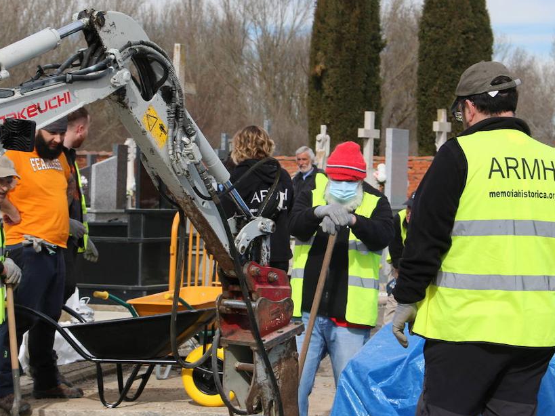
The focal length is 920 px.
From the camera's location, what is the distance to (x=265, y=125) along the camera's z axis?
35.8 meters

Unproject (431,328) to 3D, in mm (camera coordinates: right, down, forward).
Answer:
(575, 450, 3450)

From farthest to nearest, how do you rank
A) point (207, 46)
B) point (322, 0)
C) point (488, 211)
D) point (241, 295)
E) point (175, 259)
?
point (207, 46) → point (322, 0) → point (175, 259) → point (241, 295) → point (488, 211)

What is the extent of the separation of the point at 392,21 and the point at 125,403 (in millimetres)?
39178

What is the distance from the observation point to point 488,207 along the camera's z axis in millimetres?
3349

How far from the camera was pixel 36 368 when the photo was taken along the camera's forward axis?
6.10 m

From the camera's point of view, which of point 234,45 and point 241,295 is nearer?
point 241,295

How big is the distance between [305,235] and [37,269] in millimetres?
1871

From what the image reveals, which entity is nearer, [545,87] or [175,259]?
[175,259]

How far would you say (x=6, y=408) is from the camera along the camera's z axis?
5.72 meters

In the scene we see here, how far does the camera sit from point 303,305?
195 inches

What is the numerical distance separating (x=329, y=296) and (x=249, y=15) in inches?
1503

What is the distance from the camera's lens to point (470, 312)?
334 centimetres

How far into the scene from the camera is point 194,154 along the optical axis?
3.86m

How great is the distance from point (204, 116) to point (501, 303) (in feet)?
114

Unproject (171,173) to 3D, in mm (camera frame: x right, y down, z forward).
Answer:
(-440, -142, 3815)

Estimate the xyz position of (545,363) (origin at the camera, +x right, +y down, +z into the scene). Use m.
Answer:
(1.00, 0.58, 3.46)

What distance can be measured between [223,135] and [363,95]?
12874mm

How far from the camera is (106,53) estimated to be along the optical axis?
3.48 meters

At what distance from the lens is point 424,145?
32.4 meters

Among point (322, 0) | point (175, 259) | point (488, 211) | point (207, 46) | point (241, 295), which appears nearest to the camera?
point (488, 211)

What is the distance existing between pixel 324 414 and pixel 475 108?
8.54ft
